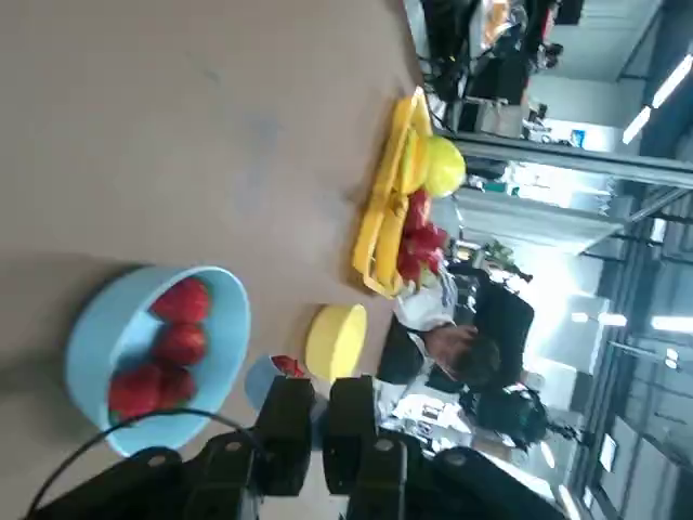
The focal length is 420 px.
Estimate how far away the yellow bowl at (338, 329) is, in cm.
54.5
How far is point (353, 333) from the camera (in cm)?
62.2
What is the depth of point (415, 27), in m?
0.680
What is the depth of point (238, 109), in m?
0.323
